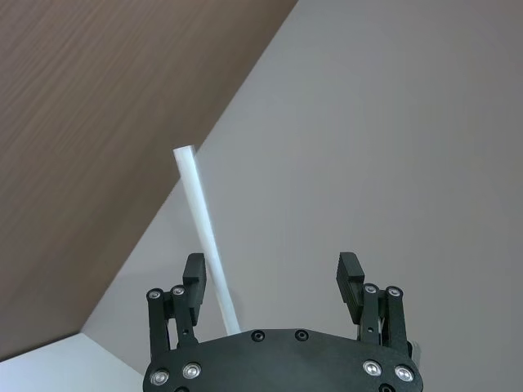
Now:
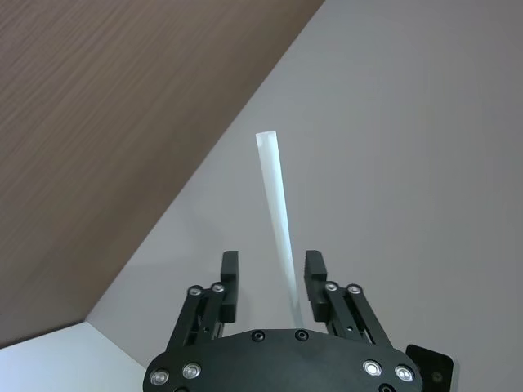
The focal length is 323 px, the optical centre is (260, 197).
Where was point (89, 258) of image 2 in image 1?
[80, 270]
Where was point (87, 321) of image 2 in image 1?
[82, 332]
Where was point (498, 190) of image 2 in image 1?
[475, 180]
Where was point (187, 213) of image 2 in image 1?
[175, 221]
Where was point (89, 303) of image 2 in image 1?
[84, 314]
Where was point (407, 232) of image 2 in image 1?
[388, 226]
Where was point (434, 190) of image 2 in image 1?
[412, 184]
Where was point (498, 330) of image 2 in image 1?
[480, 316]
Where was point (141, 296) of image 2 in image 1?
[135, 305]
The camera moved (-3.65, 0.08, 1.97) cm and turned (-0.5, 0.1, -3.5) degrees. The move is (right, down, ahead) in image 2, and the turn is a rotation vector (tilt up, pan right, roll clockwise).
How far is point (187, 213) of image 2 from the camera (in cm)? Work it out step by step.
Same point in image 1: (175, 221)
Lens distortion: small
Corrected for the turn = (175, 221) rotated by (0.5, -0.1, 3.5) degrees = (173, 213)
Disparity in x = 173 - 187 = -14 px
Pixels from centre = 173 - 260 = -87 px
Depth = (focal length * move right - pixels from centre * move ahead) / disparity = (323 * (-3.65) - (-87) * 1.97) / (-14) = (-1178.95 - (-171.39)) / (-14) = -1007.56 / (-14) = 72.0 cm
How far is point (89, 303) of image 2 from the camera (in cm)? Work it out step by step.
Same point in image 1: (84, 314)
Lens distortion: small
Corrected for the turn = (84, 314) rotated by (0.5, -0.1, 3.5) degrees = (77, 300)
Disparity in x = 77 - 89 = -12 px
Pixels from centre = 77 - 260 = -183 px
Depth = (focal length * move right - pixels from centre * move ahead) / disparity = (323 * (-3.65) - (-183) * 1.97) / (-12) = (-1178.95 - (-360.51)) / (-12) = -818.44 / (-12) = 68.2 cm
